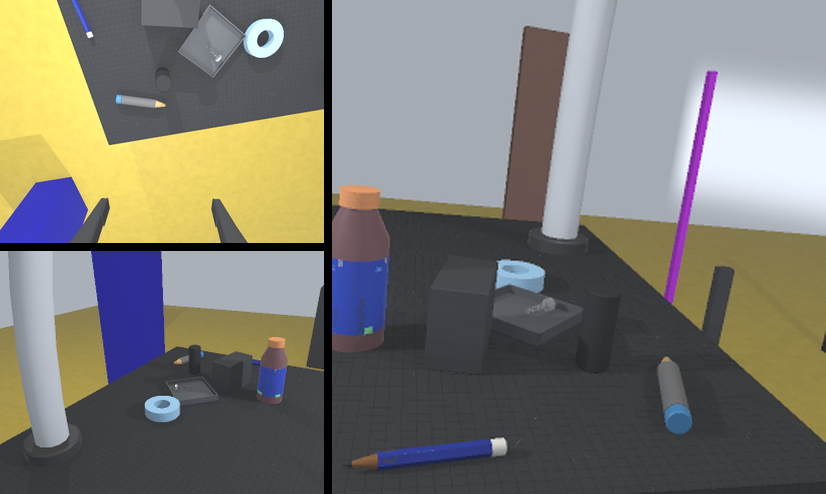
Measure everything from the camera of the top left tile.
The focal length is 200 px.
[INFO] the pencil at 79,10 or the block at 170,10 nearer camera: block
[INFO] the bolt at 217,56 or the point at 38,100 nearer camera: bolt at 217,56
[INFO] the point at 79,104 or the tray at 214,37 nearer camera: tray at 214,37
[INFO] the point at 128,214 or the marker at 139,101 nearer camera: marker at 139,101
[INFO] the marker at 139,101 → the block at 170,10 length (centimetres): 18.7
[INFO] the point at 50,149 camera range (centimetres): 144.8
